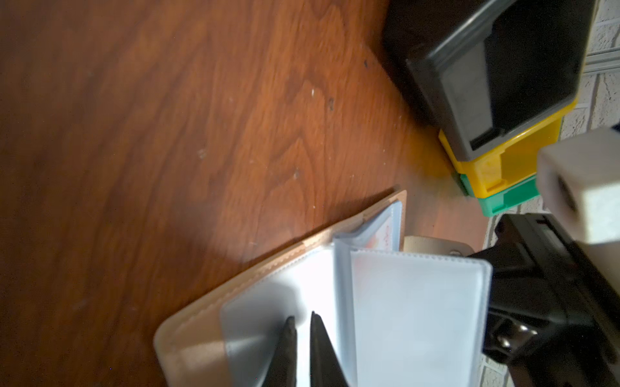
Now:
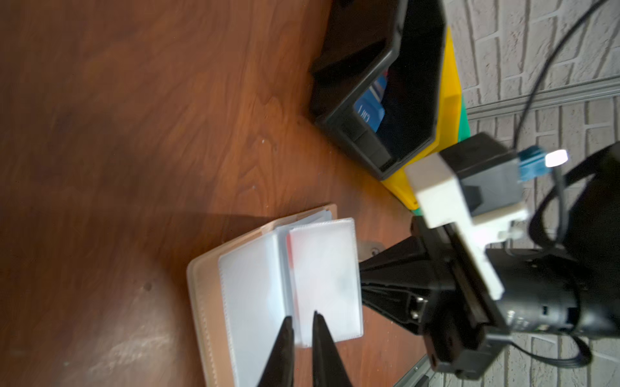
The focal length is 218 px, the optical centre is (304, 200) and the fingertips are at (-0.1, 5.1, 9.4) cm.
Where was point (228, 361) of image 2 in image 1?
out of view
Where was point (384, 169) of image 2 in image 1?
[477, 145]
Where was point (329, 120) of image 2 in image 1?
[435, 56]
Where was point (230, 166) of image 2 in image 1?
[257, 139]
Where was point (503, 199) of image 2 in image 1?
out of view
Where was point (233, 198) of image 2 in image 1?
[261, 199]
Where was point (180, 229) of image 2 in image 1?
[162, 269]
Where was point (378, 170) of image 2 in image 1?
[468, 147]
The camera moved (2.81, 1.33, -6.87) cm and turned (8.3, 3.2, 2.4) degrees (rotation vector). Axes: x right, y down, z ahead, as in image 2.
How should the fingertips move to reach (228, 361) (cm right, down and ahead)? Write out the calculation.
Same point in image 1: out of view, so can't triangulate
Estimated depth ≈ 13.9 cm
Right of the camera ≈ -4.9 cm
Down from the camera ≈ 9.6 cm
From the fingertips = (right, down, depth) − fingertips = (-4.9, 9.6, 13.9) − (-0.1, 5.1, 9.4) = (-4.8, 4.5, 4.5) cm
Would closing now pinch that exact spot? no
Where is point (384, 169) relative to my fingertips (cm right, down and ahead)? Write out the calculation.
Same point in image 1: (477, 145)
Lens distortion: small
With the camera's turn undone = (477, 145) rotated by (-8.3, -3.2, -2.4) degrees = (452, 173)
Shift in x = 452 − 384 = 68 px
Pixels from centre = 452 − 304 = 148 px
Depth = (focal length × move right − pixels from centre × move ahead) ÷ shift = (218 × 2.81 − 148 × (-6.87)) ÷ 68 = (612.58 − (-1016.76)) ÷ 68 = 1629.34 ÷ 68 = 24.0 cm
Right of the camera ≈ 8.9 cm
Down from the camera ≈ -3.2 cm
From the fingertips = (right, down, depth) − fingertips = (8.9, -3.2, 24.0) − (-0.1, 5.1, 9.4) = (9.0, -8.3, 14.6) cm
Would closing now pinch that exact spot? no
